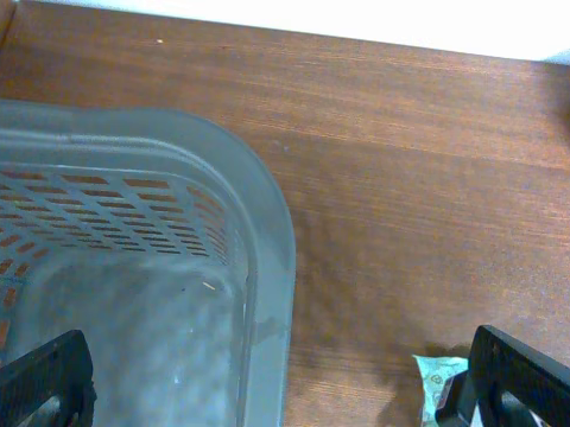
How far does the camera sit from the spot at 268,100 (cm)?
49.6 centimetres.
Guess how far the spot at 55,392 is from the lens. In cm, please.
About 8.3 centimetres.
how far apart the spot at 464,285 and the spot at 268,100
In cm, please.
They're about 32.6 centimetres apart.
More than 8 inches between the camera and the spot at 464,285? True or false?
true
